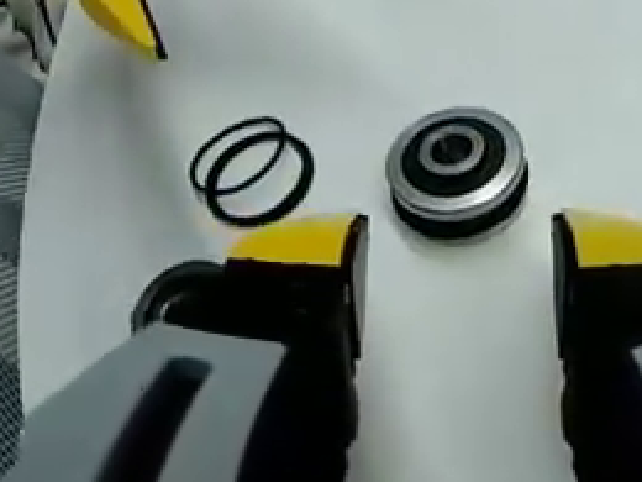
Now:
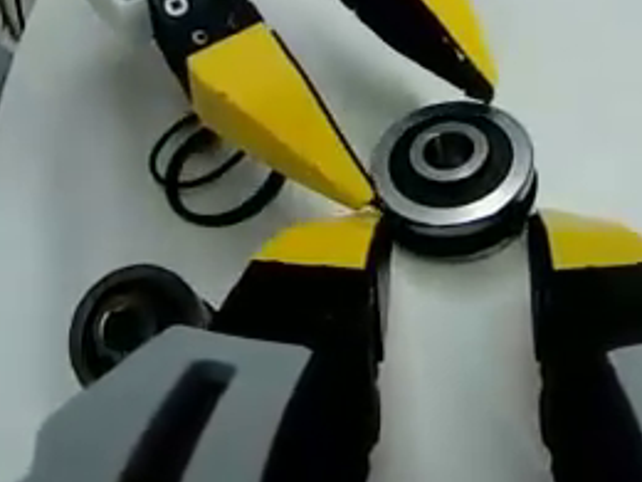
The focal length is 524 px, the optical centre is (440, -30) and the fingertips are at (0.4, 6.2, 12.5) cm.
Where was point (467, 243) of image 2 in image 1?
[469, 227]
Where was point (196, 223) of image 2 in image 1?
[236, 225]
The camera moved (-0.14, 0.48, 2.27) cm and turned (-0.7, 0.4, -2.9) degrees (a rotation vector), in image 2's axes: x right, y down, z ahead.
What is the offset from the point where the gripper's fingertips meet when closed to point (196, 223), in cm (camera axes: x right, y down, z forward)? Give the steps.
In image 1: (236, 225)
Lens distortion: too large to triangulate
Estimated depth ≈ 13.3 cm
Right of the camera ≈ -7.4 cm
Down from the camera ≈ 7.7 cm
From the fingertips = (right, down, depth) - fingertips = (-7.4, 7.7, 13.3) - (0.4, 6.2, 12.5) = (-7.8, 1.5, 0.8) cm
Would closing now pinch that exact spot? no
